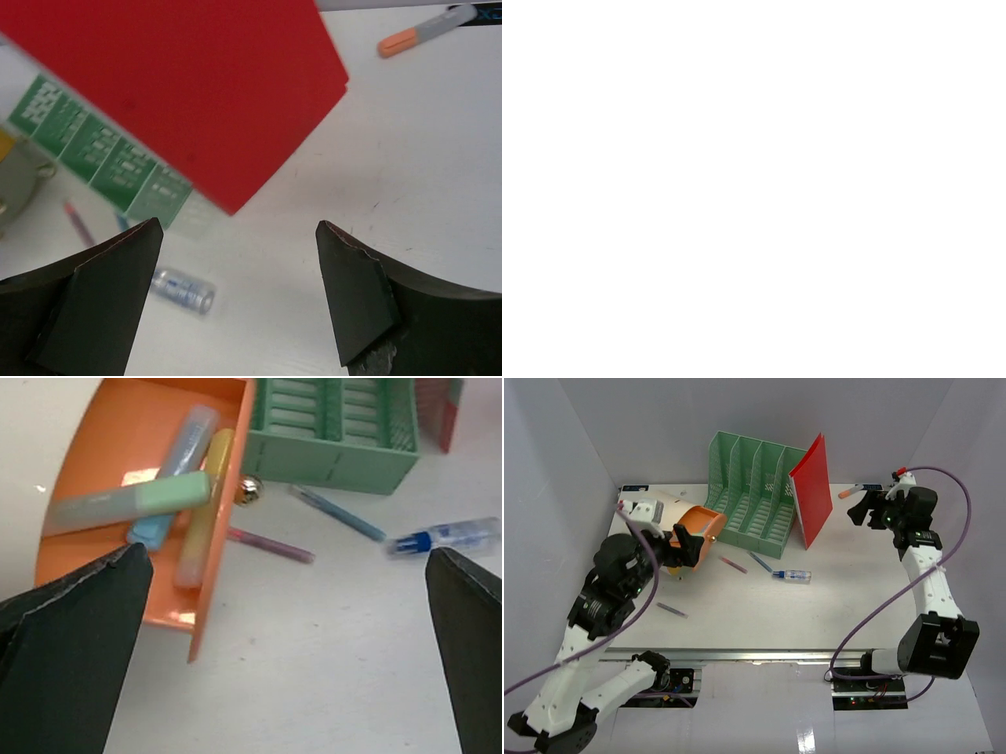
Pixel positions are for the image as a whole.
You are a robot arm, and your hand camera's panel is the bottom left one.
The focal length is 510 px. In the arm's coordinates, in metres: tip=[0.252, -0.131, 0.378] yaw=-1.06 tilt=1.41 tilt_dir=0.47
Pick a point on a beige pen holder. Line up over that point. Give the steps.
Beige pen holder: at (3, 430)
Where the gripper would land: (208, 715)
Error right in the picture ≈ -0.135 m
Error up in the picture ≈ 0.108 m
Picture right, in the arm's axes = (cos(yaw), sin(yaw)) = (cos(-1.06), sin(-1.06)) = (0.489, -0.872)
Picture up, in the arm's axes = (-sin(yaw), cos(yaw)) = (0.872, 0.489)
Move = error right × picture right + error up × picture up = -0.135 × (0.489, -0.872) + 0.108 × (0.872, 0.489) = (0.028, 0.171) m
Goal = tip + move = (0.252, -0.131) + (0.028, 0.171) = (0.280, 0.040) m
Distance to move = √(0.028² + 0.171²) = 0.173 m
Lined up before moving (within 0.02 m)? 0.173 ≥ 0.02, so no
